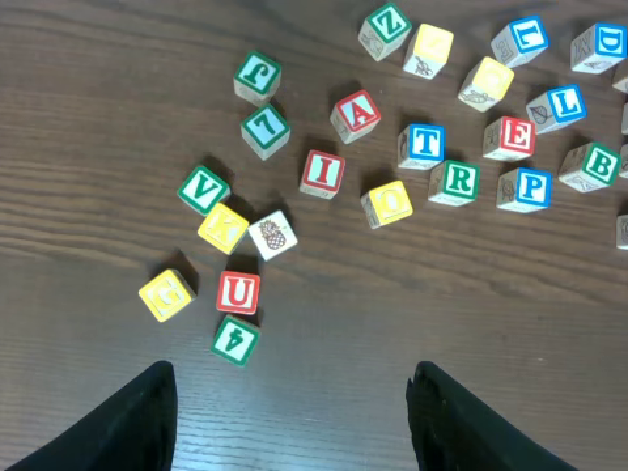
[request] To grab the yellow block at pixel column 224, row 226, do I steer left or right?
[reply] Left.
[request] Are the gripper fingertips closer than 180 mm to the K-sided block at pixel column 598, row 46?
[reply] No.
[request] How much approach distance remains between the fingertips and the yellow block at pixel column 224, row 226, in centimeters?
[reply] 23.1 cm.
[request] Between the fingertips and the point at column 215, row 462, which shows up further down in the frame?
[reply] The point at column 215, row 462.
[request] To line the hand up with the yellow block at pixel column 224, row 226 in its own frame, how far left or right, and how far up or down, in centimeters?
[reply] 5.1 cm to the left; 6.8 cm down.
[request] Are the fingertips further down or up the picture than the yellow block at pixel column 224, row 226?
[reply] Down.
